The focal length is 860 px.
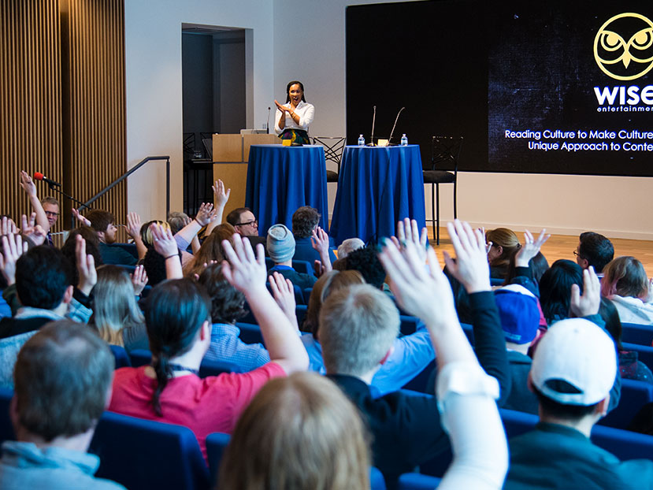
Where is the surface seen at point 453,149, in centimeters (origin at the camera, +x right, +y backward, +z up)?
(159, -1087, 120)

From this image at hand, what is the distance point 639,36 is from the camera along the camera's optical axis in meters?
9.60

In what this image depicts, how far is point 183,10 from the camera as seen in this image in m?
10.6

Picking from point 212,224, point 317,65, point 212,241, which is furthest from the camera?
point 317,65

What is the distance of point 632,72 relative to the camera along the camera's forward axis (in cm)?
969

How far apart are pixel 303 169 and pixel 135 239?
3.17 m

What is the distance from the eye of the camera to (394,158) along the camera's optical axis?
800cm

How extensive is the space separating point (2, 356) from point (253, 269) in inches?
35.8

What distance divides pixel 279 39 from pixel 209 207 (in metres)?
7.31

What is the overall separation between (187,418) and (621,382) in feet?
4.48

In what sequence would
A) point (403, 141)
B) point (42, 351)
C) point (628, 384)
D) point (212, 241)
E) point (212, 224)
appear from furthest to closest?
point (403, 141) > point (212, 224) > point (212, 241) > point (628, 384) > point (42, 351)

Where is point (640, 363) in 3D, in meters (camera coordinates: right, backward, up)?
(1.09, -3.05, -0.41)

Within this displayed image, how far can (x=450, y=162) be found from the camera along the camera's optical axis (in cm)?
1089

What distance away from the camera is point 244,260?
214 cm

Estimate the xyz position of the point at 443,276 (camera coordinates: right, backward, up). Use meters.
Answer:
(0.20, -1.46, -0.05)

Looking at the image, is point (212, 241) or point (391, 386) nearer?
point (391, 386)

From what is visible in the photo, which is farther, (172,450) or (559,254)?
(559,254)

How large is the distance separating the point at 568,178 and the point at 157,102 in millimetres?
5070

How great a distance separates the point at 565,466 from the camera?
1.58 meters

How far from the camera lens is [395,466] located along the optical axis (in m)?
1.95

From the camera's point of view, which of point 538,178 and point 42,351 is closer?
point 42,351

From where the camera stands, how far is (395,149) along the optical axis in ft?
26.3

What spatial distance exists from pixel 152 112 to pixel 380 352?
9004 mm
